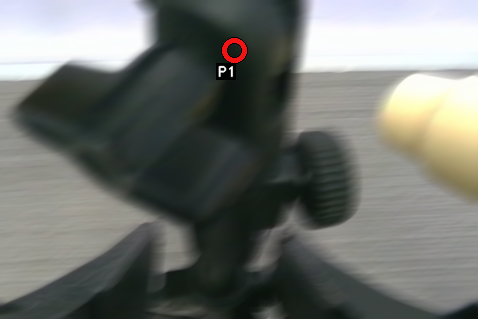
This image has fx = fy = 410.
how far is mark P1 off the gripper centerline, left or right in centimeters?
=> right 0.4 cm
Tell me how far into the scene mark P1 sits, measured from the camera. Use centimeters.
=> 4.6 cm
